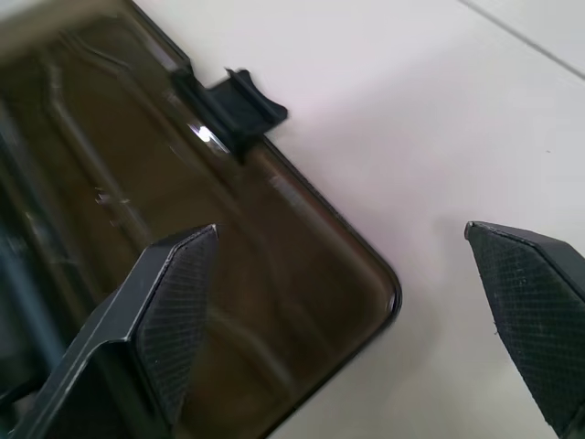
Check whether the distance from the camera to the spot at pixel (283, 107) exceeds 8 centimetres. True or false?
True
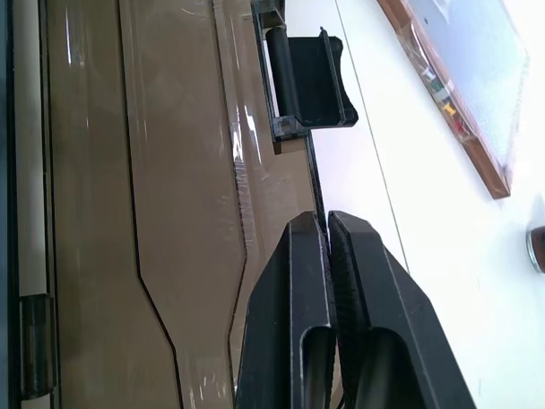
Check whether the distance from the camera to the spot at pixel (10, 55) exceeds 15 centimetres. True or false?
False
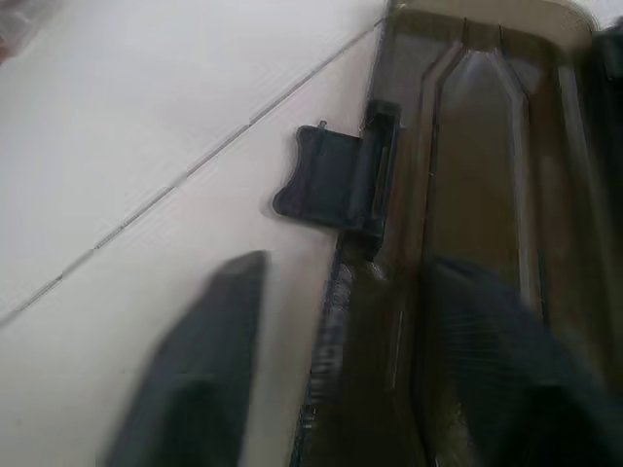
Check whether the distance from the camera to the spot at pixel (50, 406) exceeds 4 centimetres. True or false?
True
